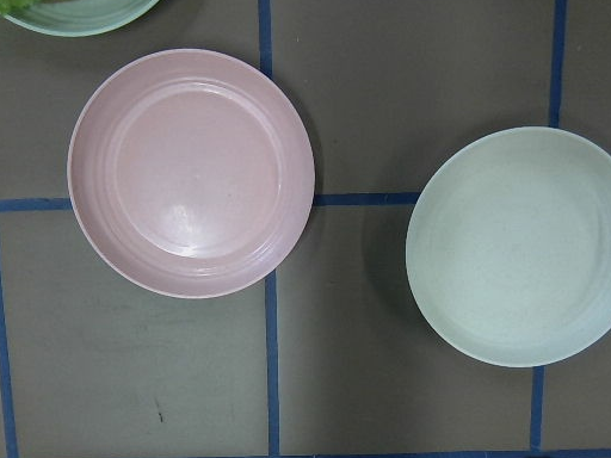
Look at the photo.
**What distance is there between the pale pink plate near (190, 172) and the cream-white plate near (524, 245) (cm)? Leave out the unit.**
29.5

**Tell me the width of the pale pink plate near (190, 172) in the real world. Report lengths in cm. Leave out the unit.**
20.3

